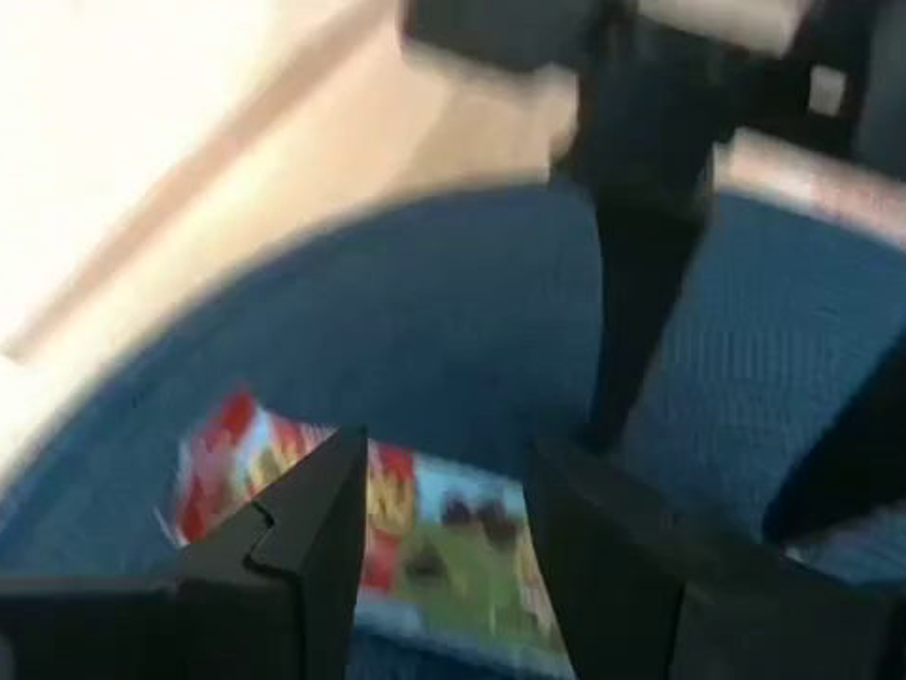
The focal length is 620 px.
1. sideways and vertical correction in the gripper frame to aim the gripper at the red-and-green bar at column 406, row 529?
left by 7 mm, down by 26 mm
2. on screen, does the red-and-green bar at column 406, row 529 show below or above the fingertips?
below
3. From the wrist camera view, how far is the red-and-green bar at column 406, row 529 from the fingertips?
29 mm
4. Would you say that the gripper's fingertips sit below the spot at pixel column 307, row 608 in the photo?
no
